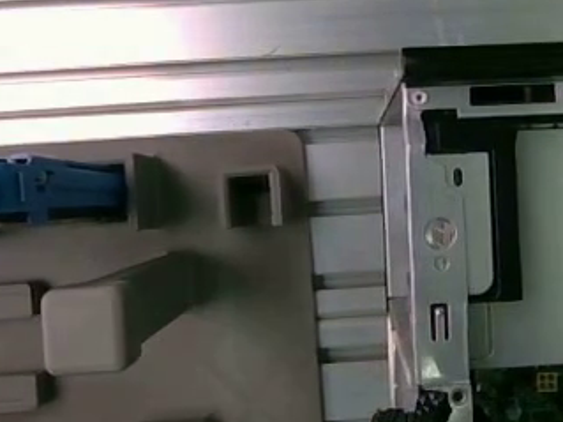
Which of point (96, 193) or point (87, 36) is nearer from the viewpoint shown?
point (96, 193)

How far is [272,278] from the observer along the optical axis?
38.0 centimetres

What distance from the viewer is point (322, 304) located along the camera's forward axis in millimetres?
383

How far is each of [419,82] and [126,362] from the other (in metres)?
0.136

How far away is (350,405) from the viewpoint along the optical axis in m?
0.383

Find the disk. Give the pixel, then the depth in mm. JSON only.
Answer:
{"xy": [39, 188], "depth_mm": 260}

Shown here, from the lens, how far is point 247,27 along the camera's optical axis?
383 millimetres

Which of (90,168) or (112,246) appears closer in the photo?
(90,168)

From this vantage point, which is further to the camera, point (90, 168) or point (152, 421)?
point (152, 421)

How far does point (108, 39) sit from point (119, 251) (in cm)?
11.6

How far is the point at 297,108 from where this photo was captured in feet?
1.251

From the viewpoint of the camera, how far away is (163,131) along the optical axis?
38.9cm

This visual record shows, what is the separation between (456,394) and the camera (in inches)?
8.22

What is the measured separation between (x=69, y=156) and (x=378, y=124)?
0.167m

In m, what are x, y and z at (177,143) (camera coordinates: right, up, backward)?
(-0.055, 0.037, -0.385)

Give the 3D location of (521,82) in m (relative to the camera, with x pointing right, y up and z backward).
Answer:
(0.074, 0.040, -0.206)

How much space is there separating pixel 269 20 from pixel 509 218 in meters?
0.218

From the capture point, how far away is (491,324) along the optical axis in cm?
21.8
